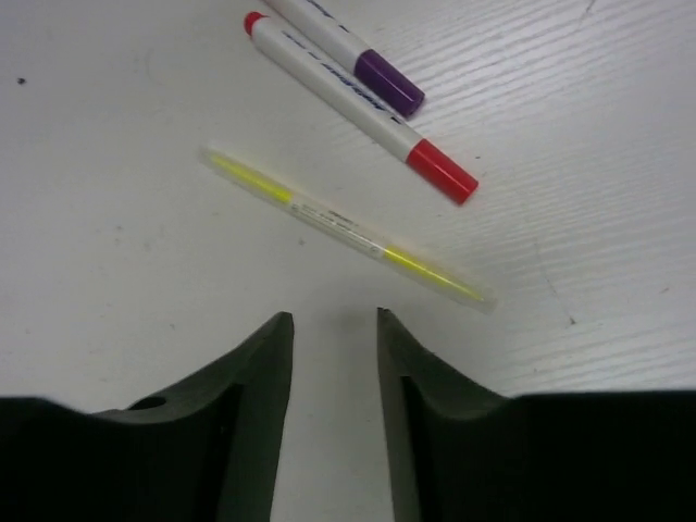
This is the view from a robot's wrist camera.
Work out how far left or right the red-capped marker at (348,103) is from the claw. Give it in meters.
Close to 0.005 meters right.
how far in front of the tool tip is the purple-capped marker at (350,56), along the approach
Give it in meters.
0.102 meters more.
What's the z-distance of the red-capped marker at (348,103) from the camera? Give it in meters.
About 0.184 meters from the camera.
Sideways, where's the purple-capped marker at (350,56) compared to the fingertips? Give it in meters.
About 0.006 meters right, I think.
